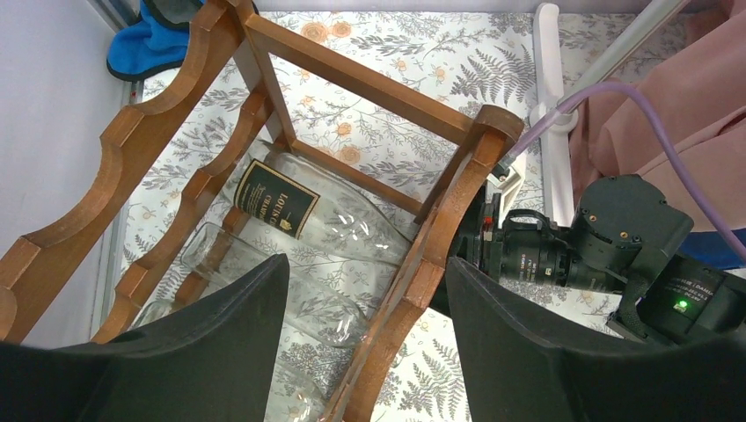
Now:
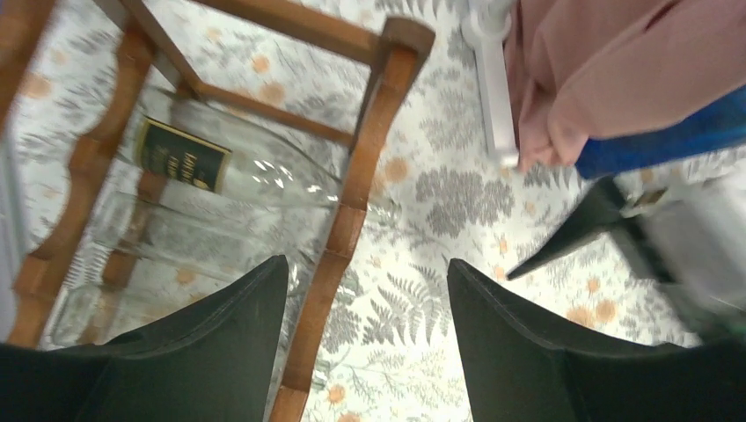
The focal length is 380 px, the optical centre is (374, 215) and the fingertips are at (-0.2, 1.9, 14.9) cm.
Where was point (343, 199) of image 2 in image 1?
[424, 255]
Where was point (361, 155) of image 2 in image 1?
[442, 219]
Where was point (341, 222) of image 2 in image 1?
[422, 275]
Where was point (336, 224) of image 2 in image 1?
[417, 276]
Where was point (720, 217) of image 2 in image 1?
out of view
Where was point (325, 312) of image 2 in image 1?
[389, 359]
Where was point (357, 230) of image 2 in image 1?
[436, 284]
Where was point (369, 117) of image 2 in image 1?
[455, 186]
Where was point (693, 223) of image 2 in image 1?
out of view
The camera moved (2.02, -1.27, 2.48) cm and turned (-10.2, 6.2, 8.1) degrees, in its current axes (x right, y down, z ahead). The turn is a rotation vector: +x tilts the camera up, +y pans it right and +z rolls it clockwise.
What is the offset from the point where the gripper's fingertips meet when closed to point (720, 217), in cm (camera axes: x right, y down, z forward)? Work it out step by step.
Match in image 1: out of view, so can't triangulate
Depth ≈ 13.3 cm
Right of the camera ≈ 12.3 cm
Down from the camera ≈ 0.1 cm
Offset = (right, down, depth) - fingertips = (12.3, 0.1, 13.3) - (-0.2, 1.9, 14.9) = (12.5, -1.8, -1.6) cm
Would closing now pinch that exact spot? no
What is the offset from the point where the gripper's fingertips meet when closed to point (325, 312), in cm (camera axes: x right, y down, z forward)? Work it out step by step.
Match in image 1: (389, 359)
Lens distortion: small
Corrected for the turn = (389, 359) rotated by (10.2, -6.2, -8.1) degrees = (363, 285)
Disparity in x = 363 - 325 = 38 px
Pixels from centre = 363 - 374 = -11 px
Depth = (focal length × move right - pixels from centre × move ahead) / disparity = (380 × 2.02 - (-11) × 2.48) / 38 = (767.6 - (-27.28)) / 38 = 794.88 / 38 = 20.9 cm
Right of the camera = (x - centre x) × depth / focal length = (325 - 374) × 20.9 / 380 = -2.7 cm
Down from the camera = (y - centre y) × depth / focal length = (312 - 215) × 20.9 / 380 = 5.3 cm
Offset = (right, down, depth) - fingertips = (-2.7, 5.3, 20.9) - (-0.2, 1.9, 14.9) = (-2.5, 3.4, 6.0) cm
Would closing now pinch that exact spot? no
